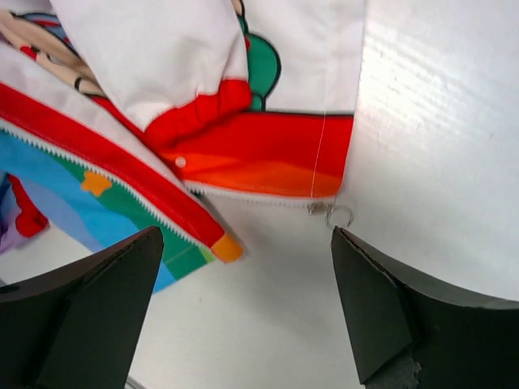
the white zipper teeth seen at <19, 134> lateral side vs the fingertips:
Left
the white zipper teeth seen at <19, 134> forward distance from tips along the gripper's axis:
3.5 inches
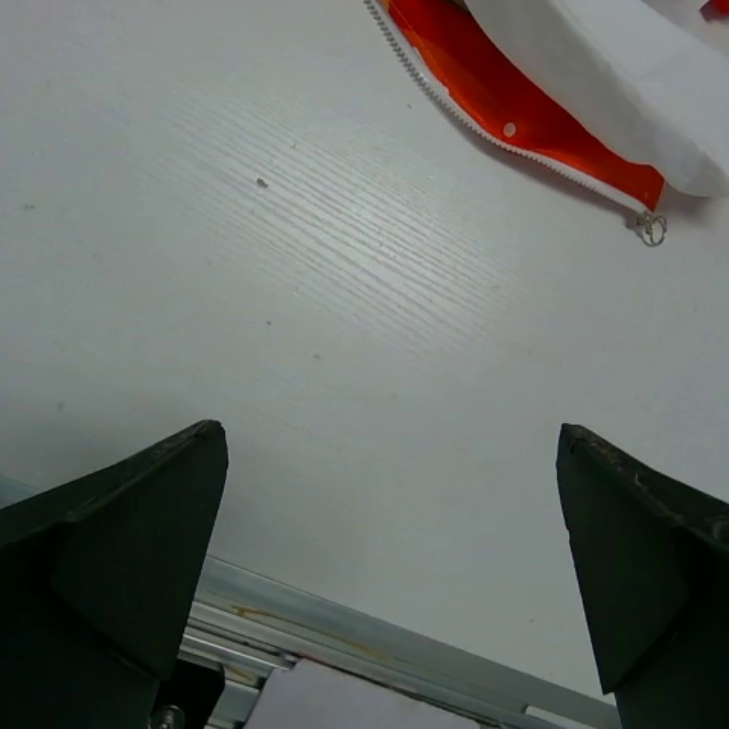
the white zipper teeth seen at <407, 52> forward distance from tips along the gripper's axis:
11.5 inches
